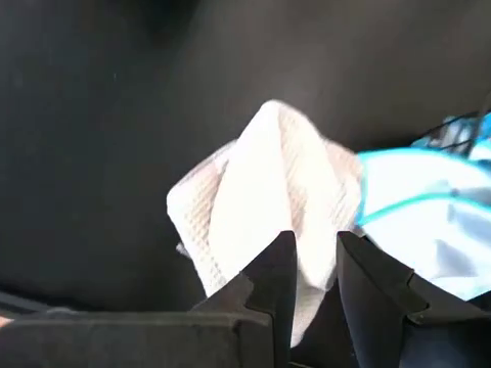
which way to nudge the arm for the loose white towel located at (265, 194), left or right
Format: JSON

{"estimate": "left"}

how far forward along the approach axis is the loose white towel located at (265, 194) relative to the finger tips
Report lengths in cm. A rough figure will do. Format: JSON

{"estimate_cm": 18}

